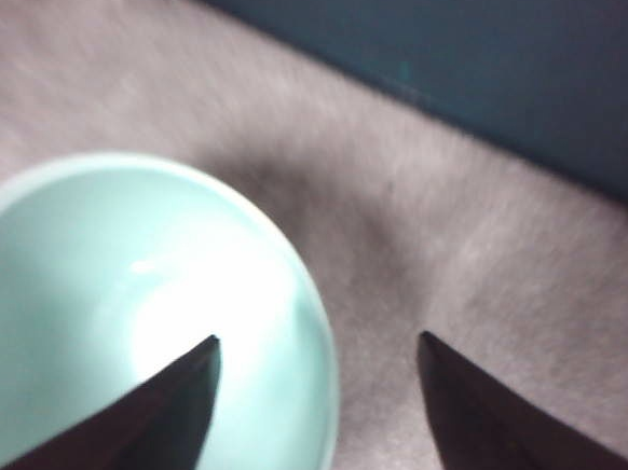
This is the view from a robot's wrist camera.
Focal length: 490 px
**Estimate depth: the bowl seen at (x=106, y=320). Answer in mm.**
175 mm

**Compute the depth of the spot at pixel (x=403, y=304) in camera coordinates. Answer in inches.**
6.6 in

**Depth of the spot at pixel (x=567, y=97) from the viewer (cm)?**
16.1 cm

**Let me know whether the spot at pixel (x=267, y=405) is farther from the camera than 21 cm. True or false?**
False

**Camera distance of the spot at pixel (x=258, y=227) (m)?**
0.147 m

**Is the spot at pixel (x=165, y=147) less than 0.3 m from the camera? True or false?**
True

